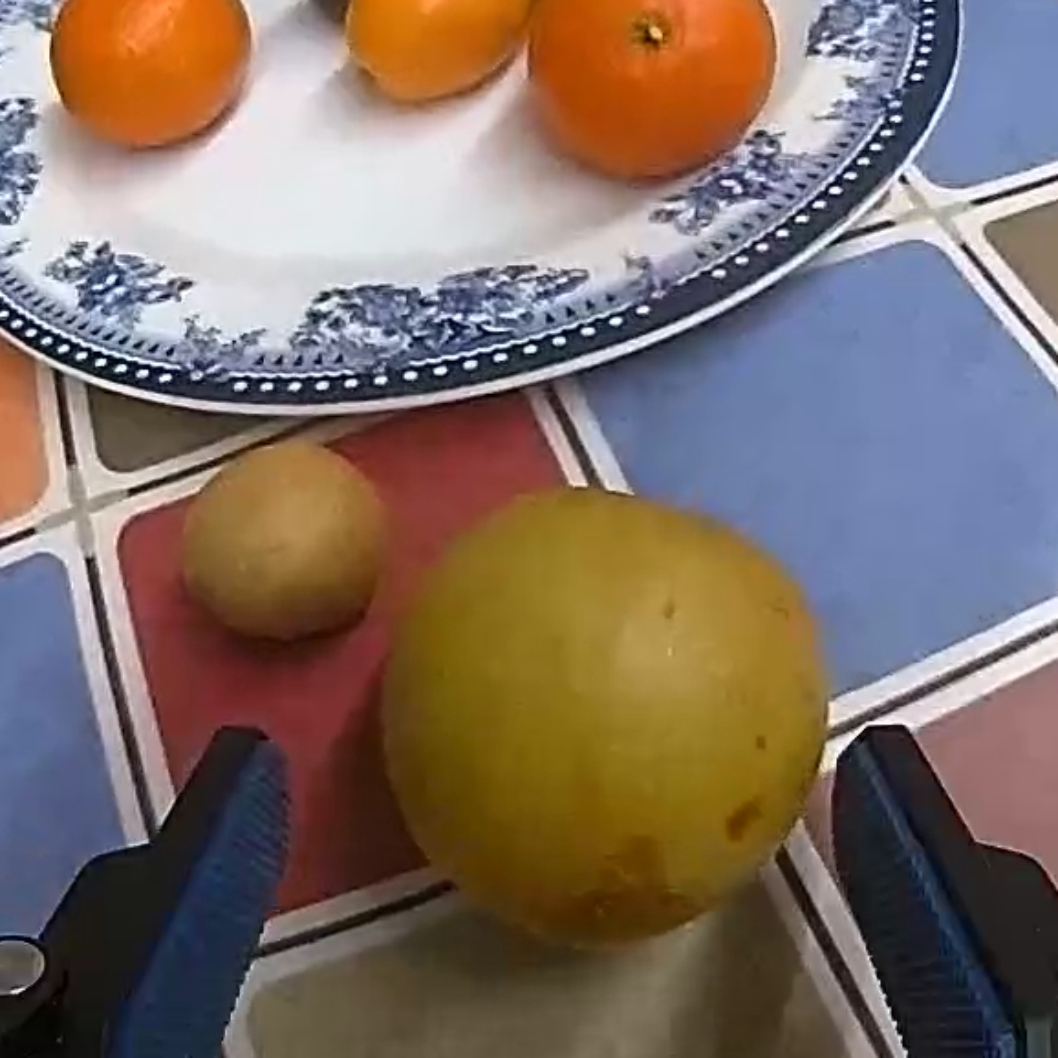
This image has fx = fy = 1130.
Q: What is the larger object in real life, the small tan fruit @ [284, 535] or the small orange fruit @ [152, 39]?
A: small orange fruit
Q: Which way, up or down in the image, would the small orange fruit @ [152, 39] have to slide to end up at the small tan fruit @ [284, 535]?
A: down
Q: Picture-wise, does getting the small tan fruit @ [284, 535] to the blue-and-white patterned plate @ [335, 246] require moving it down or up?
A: up
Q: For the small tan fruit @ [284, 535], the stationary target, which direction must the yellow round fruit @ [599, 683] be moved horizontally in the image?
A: left
